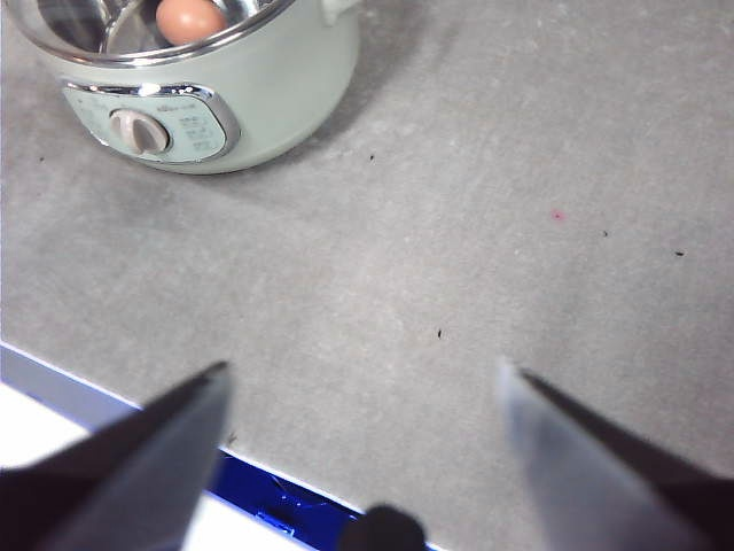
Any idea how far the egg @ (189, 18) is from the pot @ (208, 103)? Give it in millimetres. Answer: 122 mm
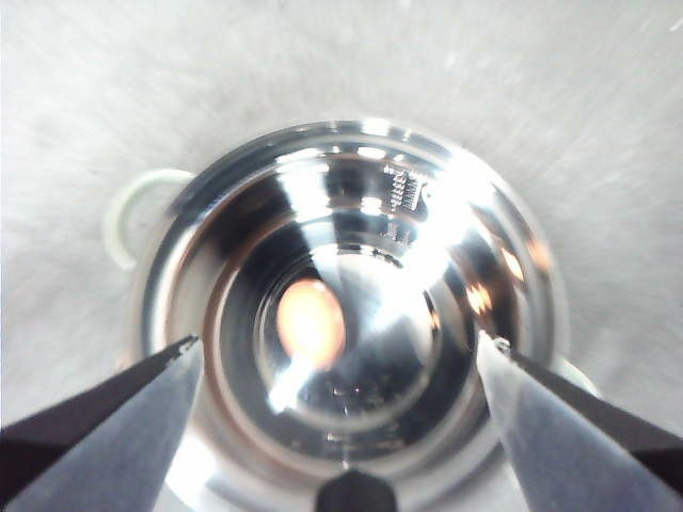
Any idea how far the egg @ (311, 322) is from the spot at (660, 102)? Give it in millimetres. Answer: 369 mm
